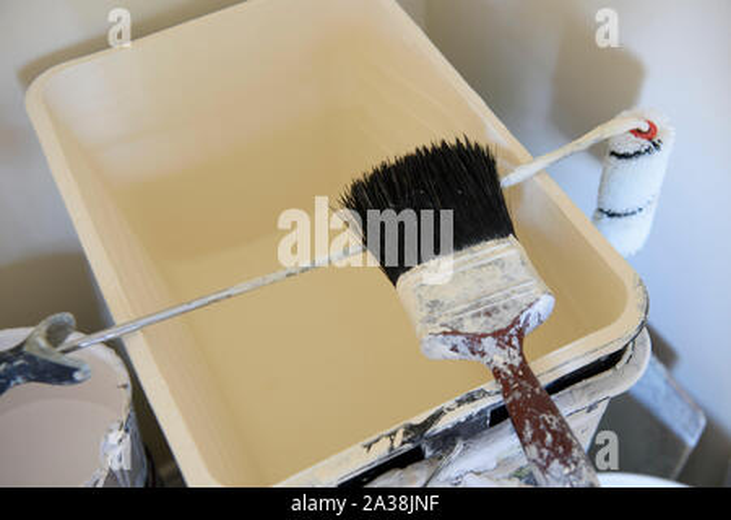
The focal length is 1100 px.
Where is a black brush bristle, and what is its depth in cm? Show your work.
Location: (436, 192)
Edge pixels: (343, 207), (501, 189)
Size in pixels = √((501 - 343)² + (207 - 189)²) = 159 px
Actual size ≈ 11.0 cm
Depth = focal length · actual size / size in pixels = 1100 · 11.0 / 159 = 76.1 cm
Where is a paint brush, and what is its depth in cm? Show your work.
Location: (468, 283)
Edge pixels: (403, 156), (575, 485)
Size in pixels = √((575 - 403)² + (485 - 156)²) = 371 px
Actual size ≈ 23.9 cm
Depth = focal length · actual size / size in pixels = 1100 · 23.9 / 371 = 70.9 cm
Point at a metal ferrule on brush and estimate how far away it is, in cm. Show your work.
Location: (473, 298)
Edge pixels: (410, 314), (541, 280)
Size in pixels = √((541 - 410)² + (314 - 280)²) = 135 px
Actual size ≈ 8.6 cm
Depth = focal length · actual size / size in pixels = 1100 · 8.6 / 135 = 70.1 cm
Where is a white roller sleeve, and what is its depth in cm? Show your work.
Location: (632, 182)
Edge pixels: (619, 252), (650, 111)
Size in pixels = √((650 - 619)² + (252 - 111)²) = 144 px
Actual size ≈ 10.4 cm
Depth = focal length · actual size / size in pixels = 1100 · 10.4 / 144 = 79.4 cm
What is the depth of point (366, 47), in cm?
95.9
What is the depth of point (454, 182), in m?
0.76
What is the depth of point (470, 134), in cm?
83.9
